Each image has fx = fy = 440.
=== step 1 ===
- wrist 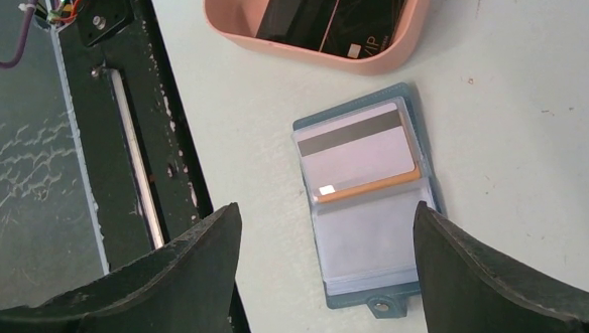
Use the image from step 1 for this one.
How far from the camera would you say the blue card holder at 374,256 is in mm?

The distance between the lens and the blue card holder at 374,256 is 325mm.

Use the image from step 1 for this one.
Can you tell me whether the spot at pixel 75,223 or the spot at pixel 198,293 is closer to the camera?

Comparing how far the spot at pixel 75,223 and the spot at pixel 198,293 are from the camera, the nearer is the spot at pixel 198,293.

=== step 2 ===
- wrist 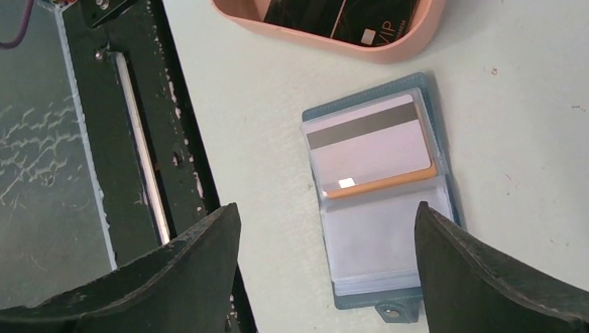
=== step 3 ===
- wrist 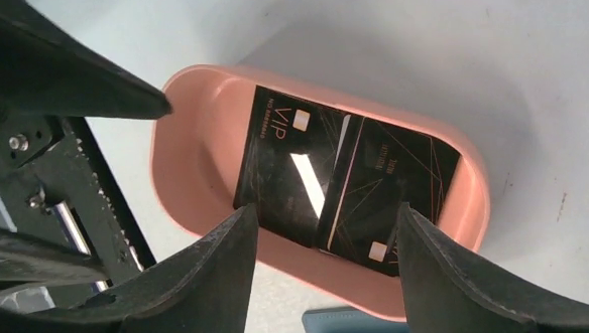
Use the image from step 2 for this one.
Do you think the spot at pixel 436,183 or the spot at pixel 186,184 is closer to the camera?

Checking the spot at pixel 436,183 against the spot at pixel 186,184, the one with less depth is the spot at pixel 436,183.

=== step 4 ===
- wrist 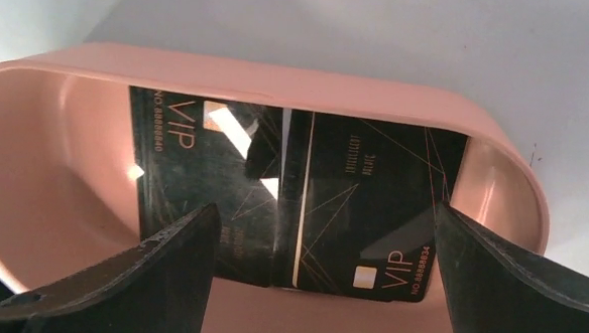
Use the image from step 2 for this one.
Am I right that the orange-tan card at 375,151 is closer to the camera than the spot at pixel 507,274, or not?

no

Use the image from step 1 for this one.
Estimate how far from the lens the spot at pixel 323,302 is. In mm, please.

The z-distance from the camera to the spot at pixel 323,302 is 350mm.

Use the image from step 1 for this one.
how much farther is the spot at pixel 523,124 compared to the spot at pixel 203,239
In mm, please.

The spot at pixel 523,124 sits deeper in the scene than the spot at pixel 203,239, by 189mm.

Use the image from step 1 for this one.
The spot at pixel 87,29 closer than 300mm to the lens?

no

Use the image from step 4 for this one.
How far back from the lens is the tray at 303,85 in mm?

Looking through the camera, the tray at 303,85 is about 131mm away.

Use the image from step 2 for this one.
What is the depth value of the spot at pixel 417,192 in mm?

Relative to the camera, the spot at pixel 417,192 sits at a depth of 301mm.

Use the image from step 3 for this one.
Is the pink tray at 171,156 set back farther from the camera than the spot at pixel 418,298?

yes

